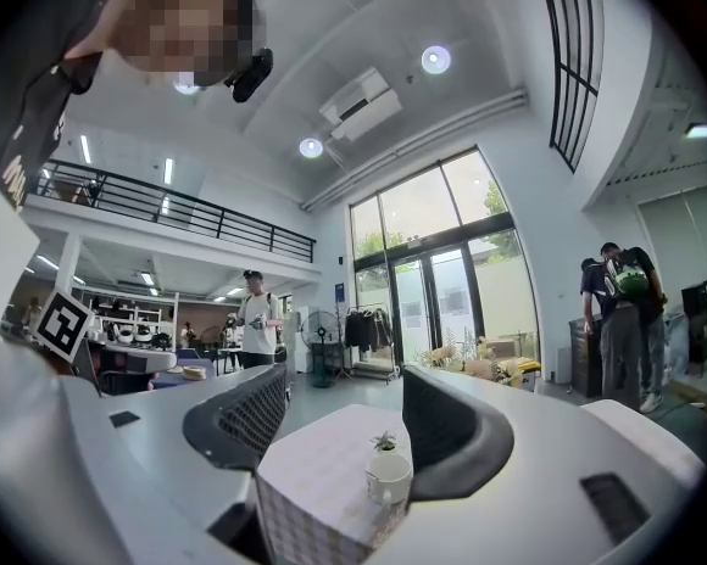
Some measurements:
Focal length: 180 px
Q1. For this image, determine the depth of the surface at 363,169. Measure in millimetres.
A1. 3806 millimetres

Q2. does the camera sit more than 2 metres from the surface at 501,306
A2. yes

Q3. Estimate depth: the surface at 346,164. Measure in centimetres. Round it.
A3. 433 centimetres

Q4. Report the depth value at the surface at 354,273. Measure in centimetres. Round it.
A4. 431 centimetres

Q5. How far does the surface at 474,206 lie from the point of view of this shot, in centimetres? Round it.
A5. 291 centimetres

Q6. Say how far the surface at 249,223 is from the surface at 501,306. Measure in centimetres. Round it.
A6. 507 centimetres

